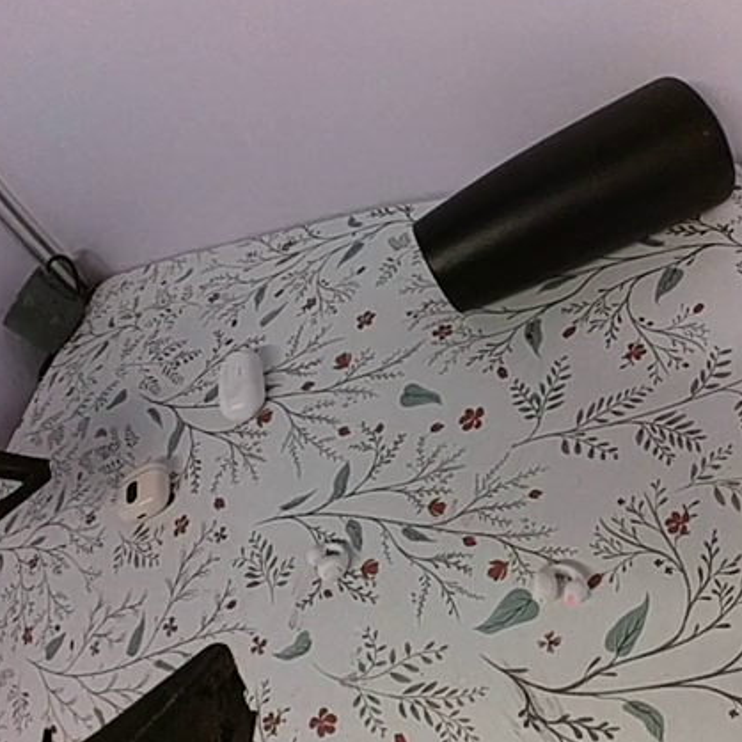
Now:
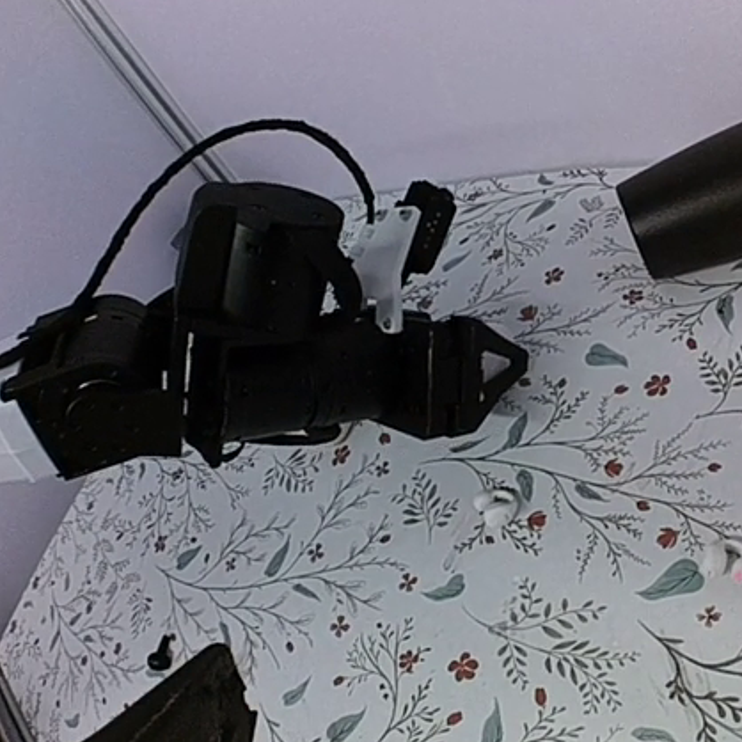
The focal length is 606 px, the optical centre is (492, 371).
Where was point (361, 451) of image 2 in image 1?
[199, 519]
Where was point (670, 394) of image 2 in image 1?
[485, 427]
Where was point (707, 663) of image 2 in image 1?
[555, 687]
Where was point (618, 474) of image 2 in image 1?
[442, 513]
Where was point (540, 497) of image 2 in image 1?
[370, 545]
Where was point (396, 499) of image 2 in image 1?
[237, 564]
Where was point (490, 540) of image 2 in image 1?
[329, 594]
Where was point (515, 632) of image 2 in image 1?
[366, 682]
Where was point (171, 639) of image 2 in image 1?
[52, 732]
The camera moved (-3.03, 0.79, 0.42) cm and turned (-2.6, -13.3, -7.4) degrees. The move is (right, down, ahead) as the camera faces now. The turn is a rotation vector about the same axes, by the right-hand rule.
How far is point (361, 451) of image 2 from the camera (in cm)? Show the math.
In image 1: (199, 519)
Lens distortion: too large to triangulate
Depth: about 43.6 cm
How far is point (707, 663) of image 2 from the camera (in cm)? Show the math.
In image 1: (555, 687)
Lens distortion: too large to triangulate
Depth: about 25.1 cm
